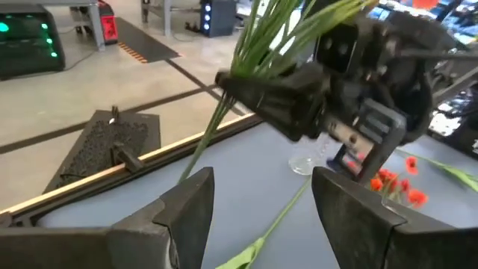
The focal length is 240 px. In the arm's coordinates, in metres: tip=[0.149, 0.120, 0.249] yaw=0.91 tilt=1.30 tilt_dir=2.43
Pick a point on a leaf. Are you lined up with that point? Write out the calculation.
Leaf: pixel (246, 257)
Spot straight below the gripper: below the image
Gap right in the image ≈ 0.046 m
Gap up in the image ≈ 0.099 m
Image right, in the arm's axes = (cos(yaw), sin(yaw)) = (cos(0.91), sin(0.91)) = (0.614, 0.790)
Image up, in the arm's axes = (-sin(yaw), cos(yaw)) = (-0.790, 0.614)
Move = gap right × image right + gap up × image up = 0.046 × (0.614, 0.790) + 0.099 × (-0.790, 0.614) = (-0.050, 0.097) m
New position = tip + move = (0.149, 0.120) + (-0.050, 0.097) = (0.099, 0.217) m
Distance to move = √((-0.050)² + 0.097²) = 0.109 m
Lined up (within 0.02 m)? 0.109 ≥ 0.02, so no
